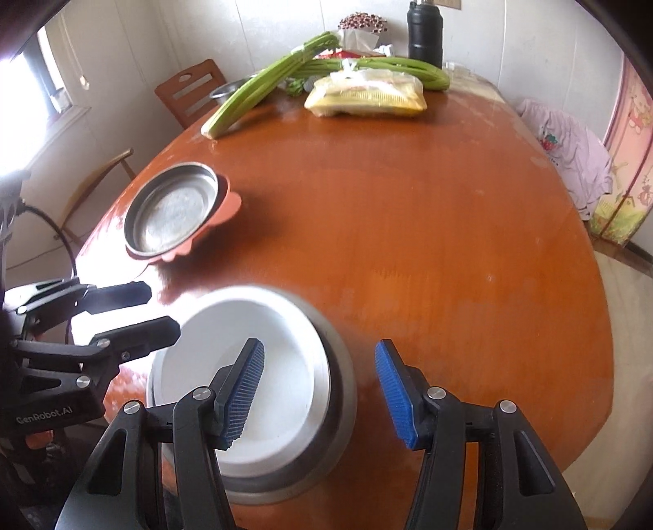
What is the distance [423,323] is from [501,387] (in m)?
0.087

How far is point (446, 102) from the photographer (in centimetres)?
40.5

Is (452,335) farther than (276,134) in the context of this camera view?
No

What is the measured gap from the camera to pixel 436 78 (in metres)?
0.414

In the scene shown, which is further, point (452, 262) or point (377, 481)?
point (452, 262)

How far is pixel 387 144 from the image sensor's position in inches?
12.52

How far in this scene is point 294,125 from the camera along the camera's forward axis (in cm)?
38.6

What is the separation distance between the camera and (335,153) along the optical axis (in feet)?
1.044

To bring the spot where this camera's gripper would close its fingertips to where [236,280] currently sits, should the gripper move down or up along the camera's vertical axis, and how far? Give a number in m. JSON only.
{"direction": "up", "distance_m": 0.035}

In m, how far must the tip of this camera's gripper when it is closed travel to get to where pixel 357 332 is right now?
0.064

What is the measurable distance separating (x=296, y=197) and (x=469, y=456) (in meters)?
0.302

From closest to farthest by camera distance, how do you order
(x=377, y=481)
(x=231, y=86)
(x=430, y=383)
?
1. (x=377, y=481)
2. (x=430, y=383)
3. (x=231, y=86)

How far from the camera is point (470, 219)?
0.231 m

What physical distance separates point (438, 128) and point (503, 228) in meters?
0.234

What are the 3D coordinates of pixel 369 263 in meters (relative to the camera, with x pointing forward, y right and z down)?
(0.219, 0.042, -0.014)

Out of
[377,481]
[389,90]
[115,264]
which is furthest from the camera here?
[389,90]

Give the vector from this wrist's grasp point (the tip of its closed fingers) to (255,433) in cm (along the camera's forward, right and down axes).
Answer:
(1.2, -4.6, 6.8)

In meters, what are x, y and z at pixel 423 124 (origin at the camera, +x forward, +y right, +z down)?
(0.348, 0.173, -0.264)

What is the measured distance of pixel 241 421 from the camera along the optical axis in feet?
0.257

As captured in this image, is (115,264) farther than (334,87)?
No

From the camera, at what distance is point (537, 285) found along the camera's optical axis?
0.592 feet

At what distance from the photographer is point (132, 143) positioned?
2.751 ft

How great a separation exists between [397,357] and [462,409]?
0.040m

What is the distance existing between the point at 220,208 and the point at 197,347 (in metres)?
0.151

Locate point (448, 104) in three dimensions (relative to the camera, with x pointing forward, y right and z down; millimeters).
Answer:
(400, 275, -378)

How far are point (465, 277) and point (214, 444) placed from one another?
0.218 m

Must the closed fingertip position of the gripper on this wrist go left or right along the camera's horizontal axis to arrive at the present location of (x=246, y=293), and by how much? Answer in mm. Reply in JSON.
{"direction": "left", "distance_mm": 45}
